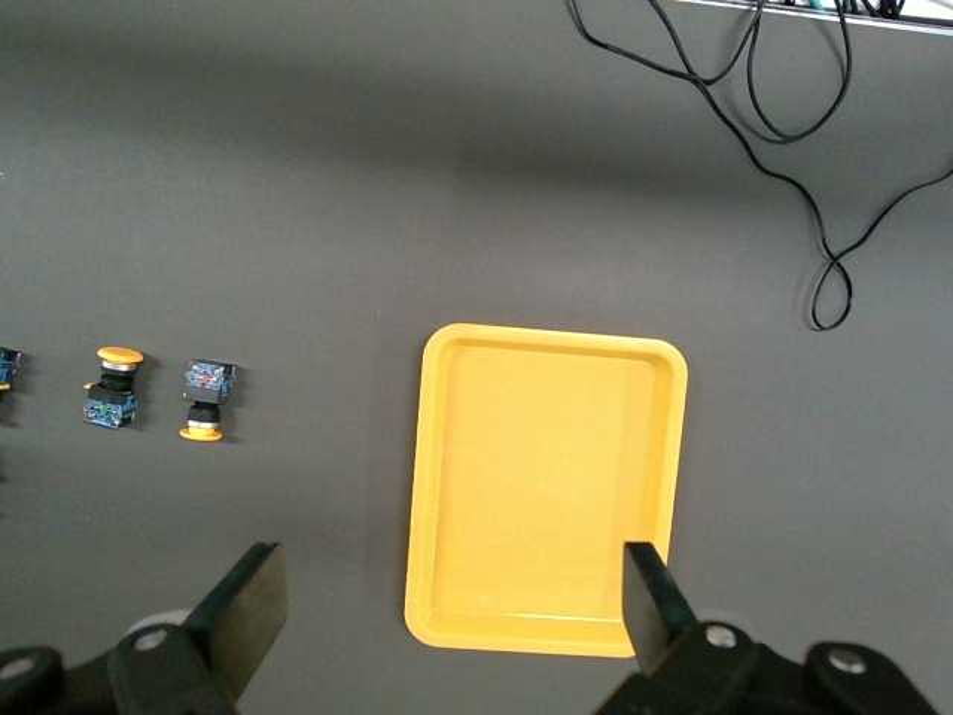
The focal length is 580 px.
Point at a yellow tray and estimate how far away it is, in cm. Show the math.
Position in the image: (551, 431)
Edges: (532, 652), (557, 332)
Span in pixels = sqrt((557 - 532)**2 + (652 - 332)**2) = 321 px
Real span ~ 33.5 cm
Distance = focal length * real span / span in pixels = 580 * 33.5 / 321 = 60.5 cm
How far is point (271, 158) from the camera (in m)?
0.583
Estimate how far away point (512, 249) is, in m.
0.595
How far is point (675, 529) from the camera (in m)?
0.620
